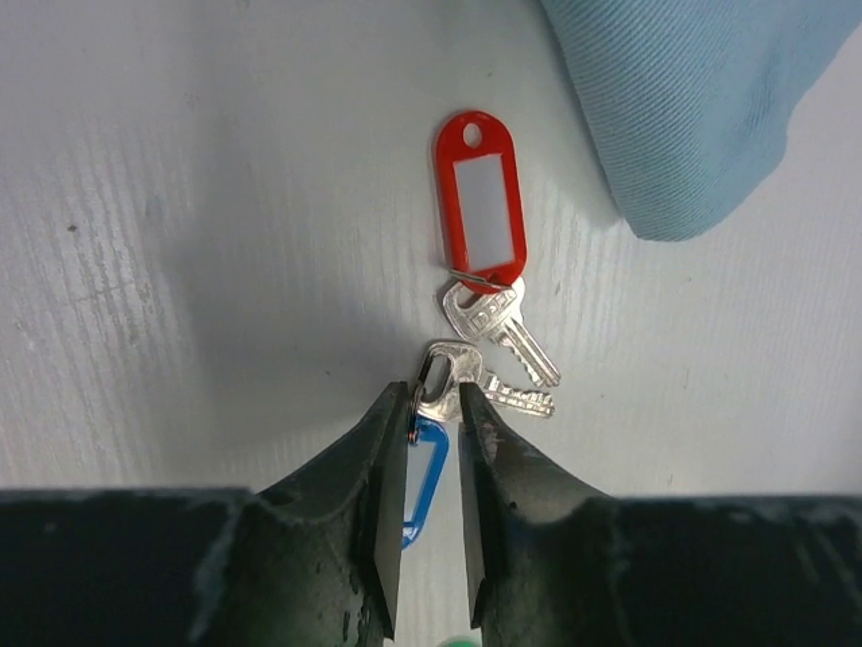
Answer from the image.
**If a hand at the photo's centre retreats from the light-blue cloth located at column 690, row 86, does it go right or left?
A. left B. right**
A

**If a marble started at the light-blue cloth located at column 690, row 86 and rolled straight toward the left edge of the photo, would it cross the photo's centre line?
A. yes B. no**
A

